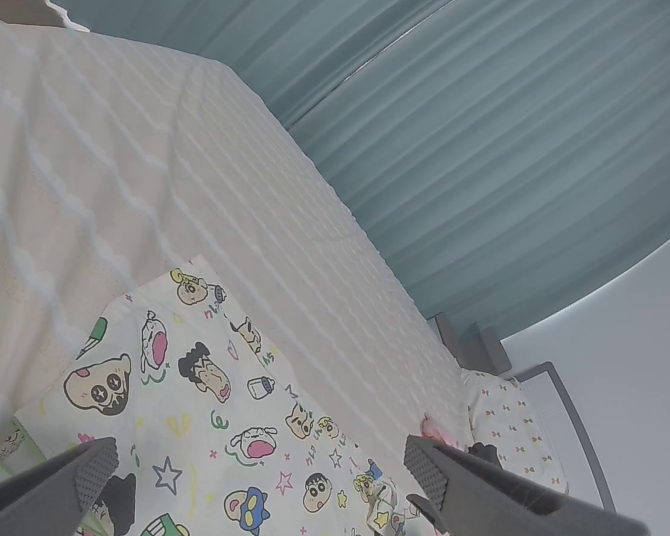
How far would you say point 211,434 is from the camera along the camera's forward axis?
0.23 m

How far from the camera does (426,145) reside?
131.5cm

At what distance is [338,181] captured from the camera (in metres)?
1.40

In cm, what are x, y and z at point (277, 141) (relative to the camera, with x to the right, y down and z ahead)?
(-16.8, -39.7, 92.9)

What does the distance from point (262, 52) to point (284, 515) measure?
4.767ft

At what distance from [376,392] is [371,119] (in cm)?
110.4

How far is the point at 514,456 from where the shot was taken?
105.3cm

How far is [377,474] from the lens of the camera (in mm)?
395

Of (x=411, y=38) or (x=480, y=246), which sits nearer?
(x=411, y=38)

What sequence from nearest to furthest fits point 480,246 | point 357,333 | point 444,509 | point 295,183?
point 444,509
point 357,333
point 295,183
point 480,246

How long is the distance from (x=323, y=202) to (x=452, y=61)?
839mm

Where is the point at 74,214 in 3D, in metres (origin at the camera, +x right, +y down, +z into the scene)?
(-0.230, -0.053, 0.217)

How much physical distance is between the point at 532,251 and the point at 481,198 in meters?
0.43

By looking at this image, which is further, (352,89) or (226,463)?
(352,89)

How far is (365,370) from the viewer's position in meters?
0.58

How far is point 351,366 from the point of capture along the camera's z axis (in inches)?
21.31

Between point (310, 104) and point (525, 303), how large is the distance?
1.57m

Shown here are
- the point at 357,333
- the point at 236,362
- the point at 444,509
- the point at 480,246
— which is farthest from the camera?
the point at 480,246

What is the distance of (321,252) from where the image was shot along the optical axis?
709 mm

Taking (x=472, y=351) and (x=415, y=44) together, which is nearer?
(x=415, y=44)

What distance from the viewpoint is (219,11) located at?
1.03 metres

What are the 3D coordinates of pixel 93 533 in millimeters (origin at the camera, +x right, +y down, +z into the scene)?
(-133, 160, 109)

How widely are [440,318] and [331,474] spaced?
1.63 meters
